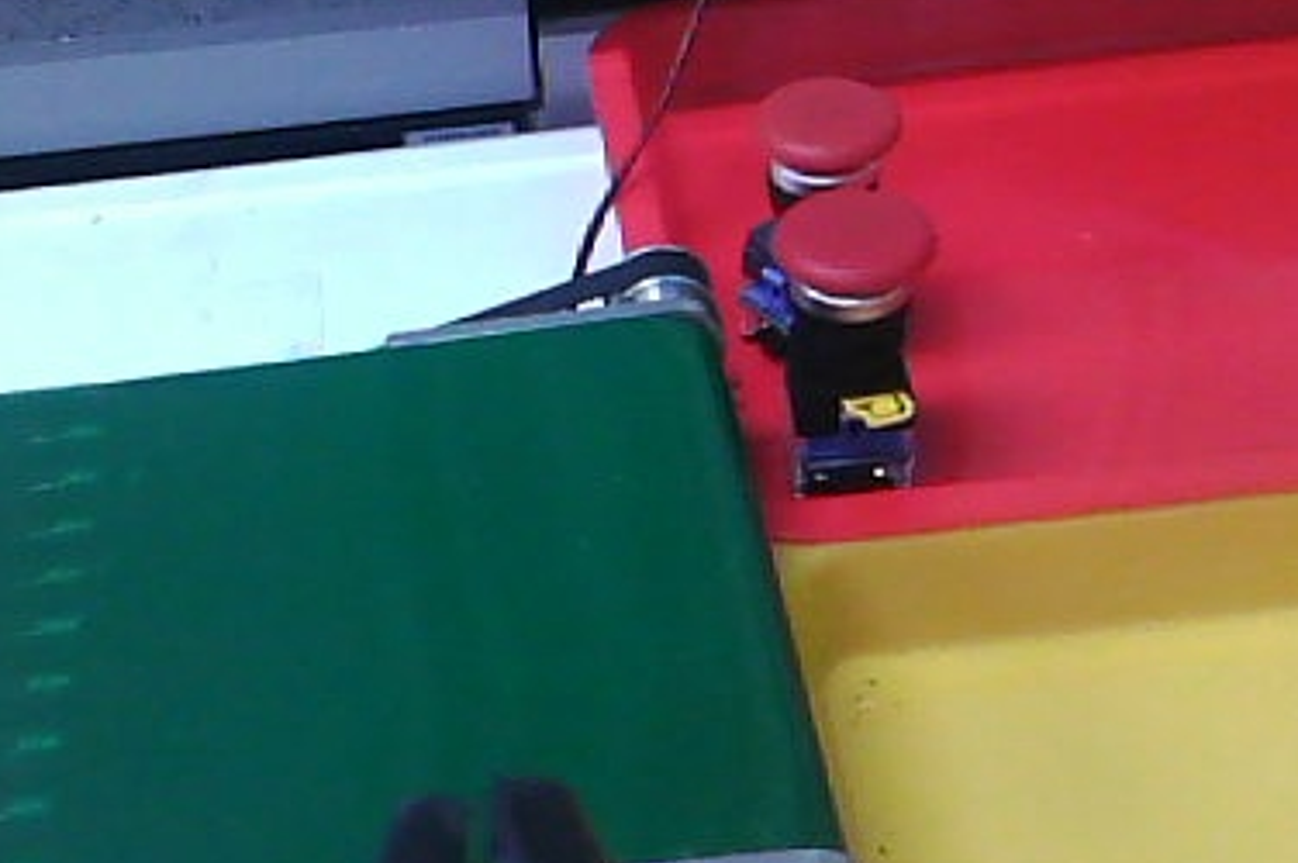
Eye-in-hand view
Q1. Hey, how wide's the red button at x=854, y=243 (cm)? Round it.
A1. About 4 cm

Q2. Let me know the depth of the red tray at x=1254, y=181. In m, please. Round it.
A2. About 0.53 m

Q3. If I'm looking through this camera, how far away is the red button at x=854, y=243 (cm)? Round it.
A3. About 40 cm

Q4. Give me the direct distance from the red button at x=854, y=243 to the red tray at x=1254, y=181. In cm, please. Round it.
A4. About 20 cm

